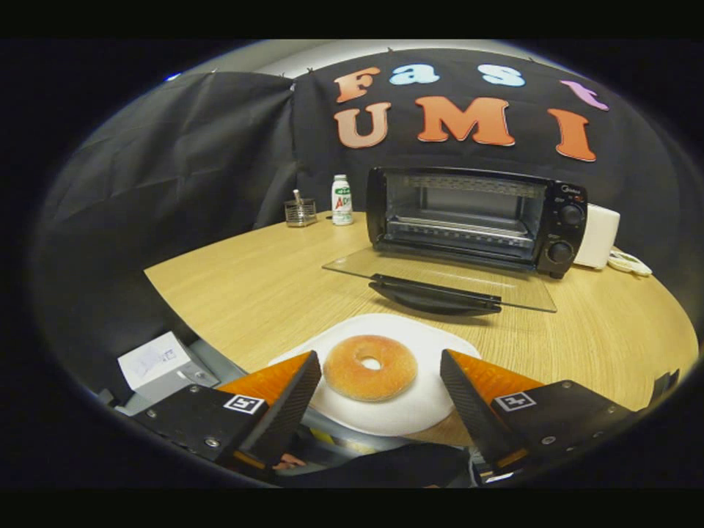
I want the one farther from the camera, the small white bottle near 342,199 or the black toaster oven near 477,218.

The small white bottle is farther.

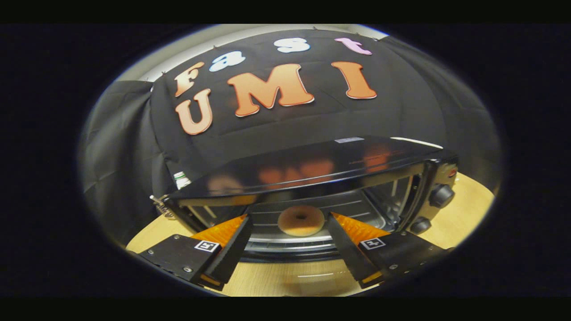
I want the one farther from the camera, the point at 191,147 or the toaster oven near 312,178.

The point at 191,147 is farther.

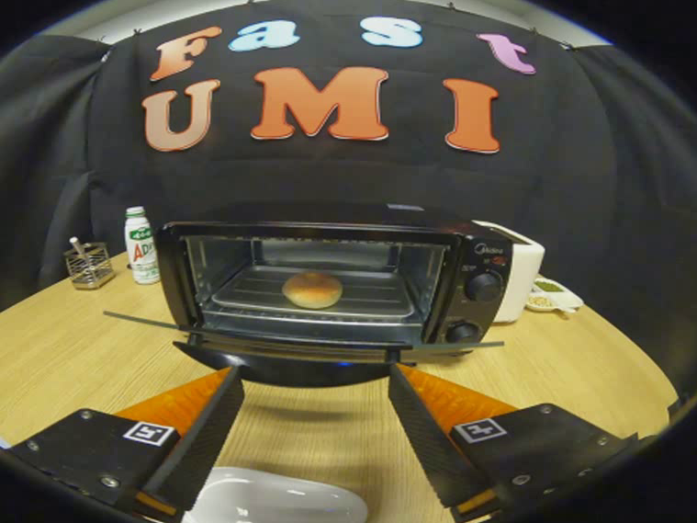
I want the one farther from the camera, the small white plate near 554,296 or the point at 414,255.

The small white plate near 554,296 is farther.

